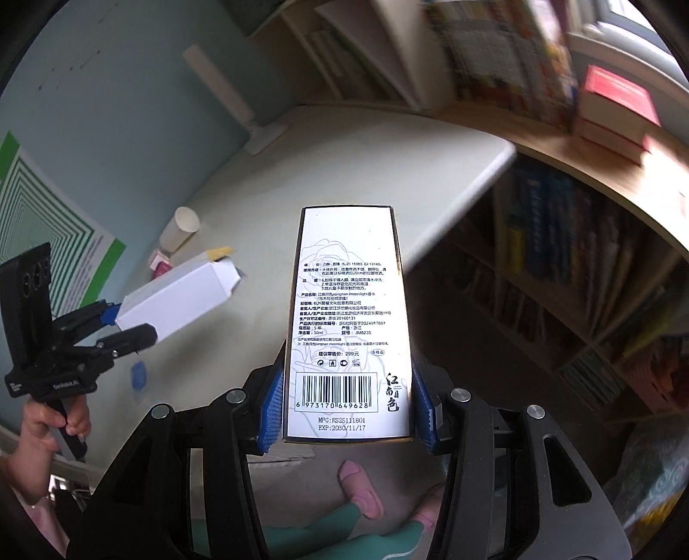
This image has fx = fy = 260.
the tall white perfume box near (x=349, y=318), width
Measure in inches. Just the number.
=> 1.8
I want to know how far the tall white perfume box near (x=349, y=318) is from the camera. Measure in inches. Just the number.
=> 3.9
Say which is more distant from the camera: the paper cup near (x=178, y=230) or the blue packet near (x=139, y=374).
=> paper cup
